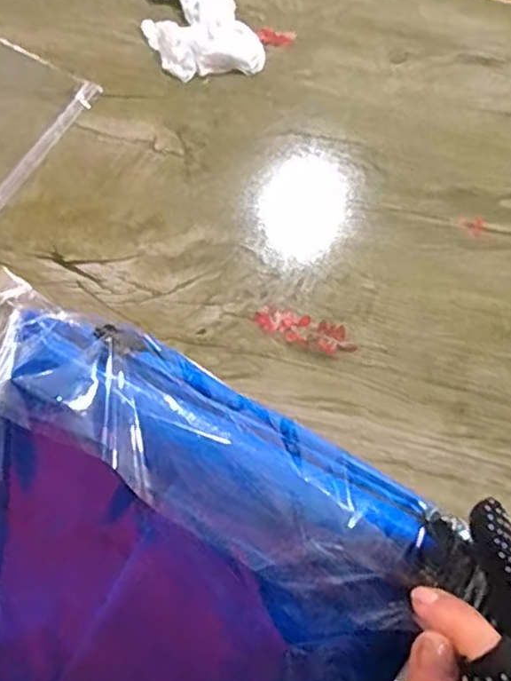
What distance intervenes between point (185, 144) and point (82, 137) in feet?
0.28

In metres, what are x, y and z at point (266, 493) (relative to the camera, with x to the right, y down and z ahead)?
(0.004, 0.061, 0.281)

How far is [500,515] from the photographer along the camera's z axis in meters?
0.26

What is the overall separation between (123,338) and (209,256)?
24.8cm

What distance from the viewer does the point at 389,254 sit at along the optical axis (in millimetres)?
547

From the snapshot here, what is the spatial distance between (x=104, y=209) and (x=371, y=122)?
0.783 feet

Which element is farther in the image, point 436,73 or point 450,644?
point 436,73

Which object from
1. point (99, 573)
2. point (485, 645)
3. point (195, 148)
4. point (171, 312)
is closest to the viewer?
point (485, 645)

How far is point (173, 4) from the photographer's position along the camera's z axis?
2.078ft

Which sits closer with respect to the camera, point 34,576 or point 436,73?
point 34,576

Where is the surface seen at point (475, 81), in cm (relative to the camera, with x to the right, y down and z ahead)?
(19.1, -22.8, 62.4)

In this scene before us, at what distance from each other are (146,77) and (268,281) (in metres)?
0.22

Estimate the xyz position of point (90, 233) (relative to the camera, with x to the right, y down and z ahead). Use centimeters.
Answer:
(-12.9, -8.3, 52.9)

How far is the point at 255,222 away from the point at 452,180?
171 mm

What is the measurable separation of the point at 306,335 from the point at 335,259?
0.225ft

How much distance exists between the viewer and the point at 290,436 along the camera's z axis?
298 mm

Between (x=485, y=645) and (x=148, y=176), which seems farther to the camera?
(x=148, y=176)

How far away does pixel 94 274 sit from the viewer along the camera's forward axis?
517 mm

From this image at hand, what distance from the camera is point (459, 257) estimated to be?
1.814ft

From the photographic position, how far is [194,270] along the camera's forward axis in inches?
20.66

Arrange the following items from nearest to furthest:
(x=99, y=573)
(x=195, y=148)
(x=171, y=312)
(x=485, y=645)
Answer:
(x=485, y=645), (x=99, y=573), (x=171, y=312), (x=195, y=148)

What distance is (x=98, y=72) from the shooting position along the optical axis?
590 mm

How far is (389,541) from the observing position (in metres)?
0.28
